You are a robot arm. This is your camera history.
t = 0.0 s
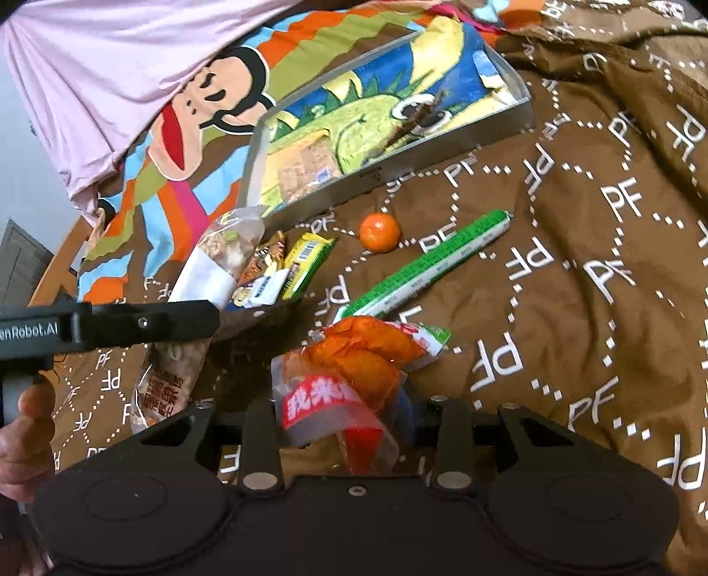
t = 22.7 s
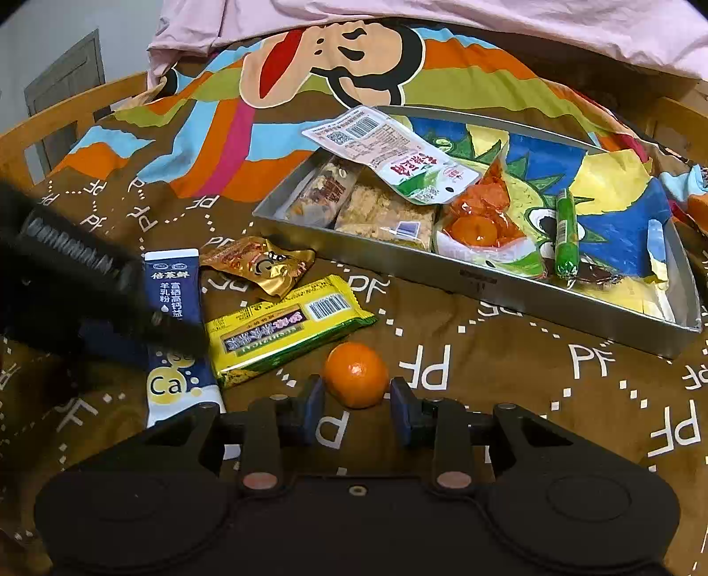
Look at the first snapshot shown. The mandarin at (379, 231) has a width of 3.5 centimeters.
